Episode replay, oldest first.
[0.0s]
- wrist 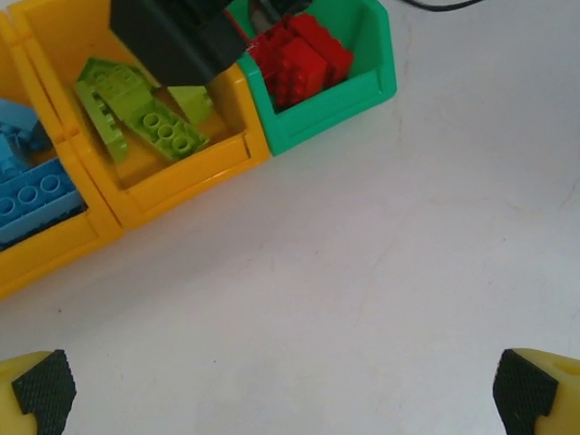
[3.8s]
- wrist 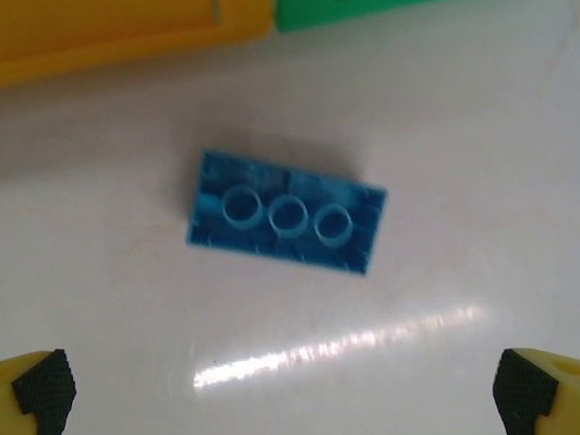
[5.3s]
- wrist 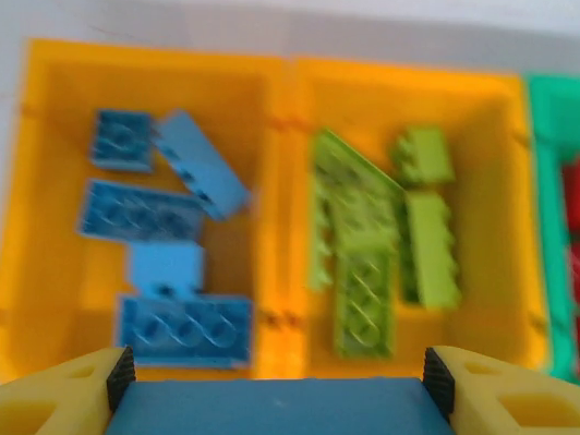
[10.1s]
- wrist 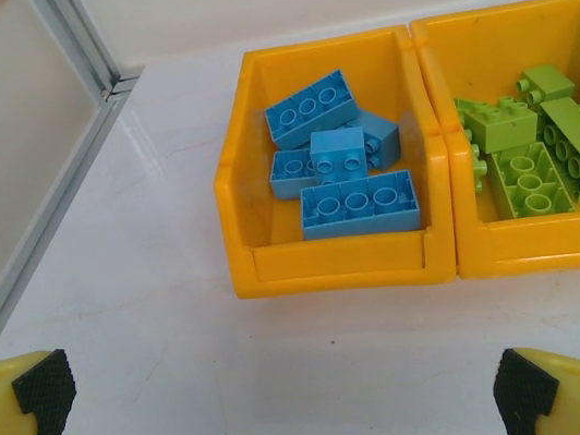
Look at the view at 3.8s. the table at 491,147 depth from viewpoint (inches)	7.0
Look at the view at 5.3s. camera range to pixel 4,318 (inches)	6.6
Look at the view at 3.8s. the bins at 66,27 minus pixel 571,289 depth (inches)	-3.5
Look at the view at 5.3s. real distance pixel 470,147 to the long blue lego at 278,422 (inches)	8.5
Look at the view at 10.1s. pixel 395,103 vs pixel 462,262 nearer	pixel 462,262
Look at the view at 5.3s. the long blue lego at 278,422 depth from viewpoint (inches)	2.8
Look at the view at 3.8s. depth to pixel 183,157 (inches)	6.1
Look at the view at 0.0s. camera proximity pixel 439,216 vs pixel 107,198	pixel 107,198
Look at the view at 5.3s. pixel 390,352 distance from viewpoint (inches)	9.5
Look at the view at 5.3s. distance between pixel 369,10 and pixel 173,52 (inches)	6.6
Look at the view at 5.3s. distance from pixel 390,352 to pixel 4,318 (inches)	7.5
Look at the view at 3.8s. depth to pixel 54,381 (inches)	3.4
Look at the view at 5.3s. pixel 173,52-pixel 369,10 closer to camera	pixel 173,52
